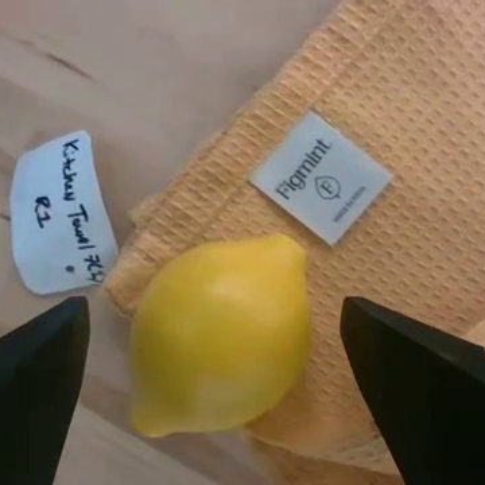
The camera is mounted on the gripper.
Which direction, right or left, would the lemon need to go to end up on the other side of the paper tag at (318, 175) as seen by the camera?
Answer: right
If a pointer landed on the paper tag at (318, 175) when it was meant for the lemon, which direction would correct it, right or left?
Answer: left
